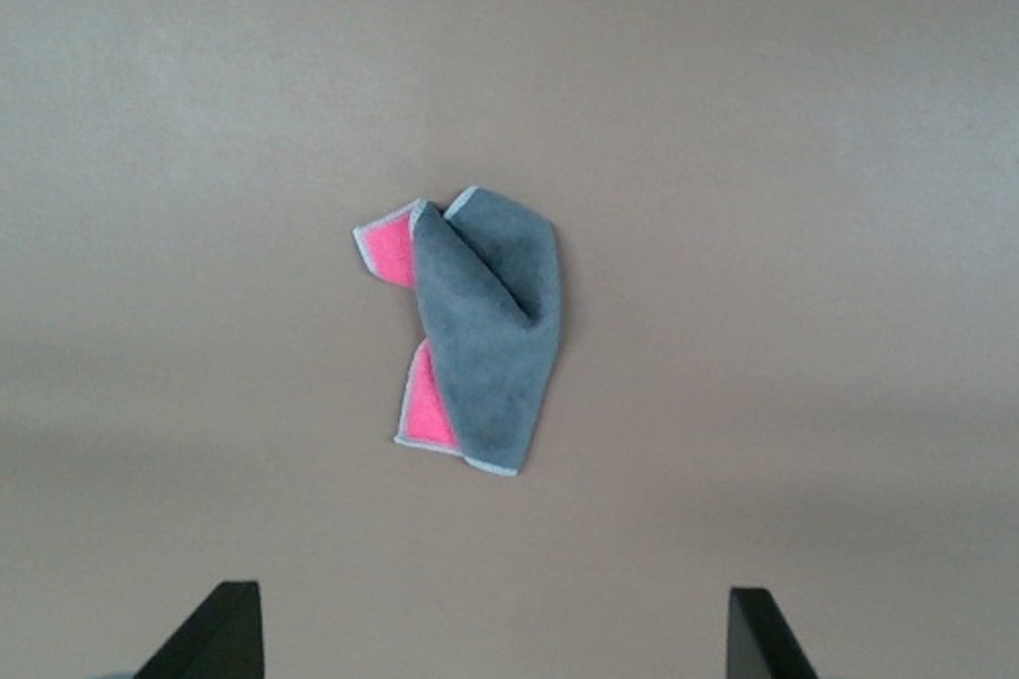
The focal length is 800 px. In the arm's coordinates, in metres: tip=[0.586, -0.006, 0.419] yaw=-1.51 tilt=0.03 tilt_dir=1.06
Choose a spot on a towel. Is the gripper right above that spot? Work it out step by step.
Towel: pixel (472, 335)
Going straight down, the gripper lands at: (546, 341)
Error right in the image ≈ -0.052 m
Error up in the image ≈ 0.006 m
Image right, in the arm's axes = (cos(yaw), sin(yaw)) = (cos(-1.51), sin(-1.51)) = (0.061, -0.998)
Image up, in the arm's axes = (-sin(yaw), cos(yaw)) = (0.998, 0.061)
Move = error right * image right + error up * image up = -0.052 * (0.061, -0.998) + 0.006 * (0.998, 0.061) = (0.003, 0.052) m
Target = tip + move = (0.586, -0.006) + (0.003, 0.052) = (0.589, 0.046) m
Length of the move = sqrt(0.003^2 + 0.052^2) = 0.052 m
Lined up (within 0.02 m)? 0.052 >= 0.02, so no
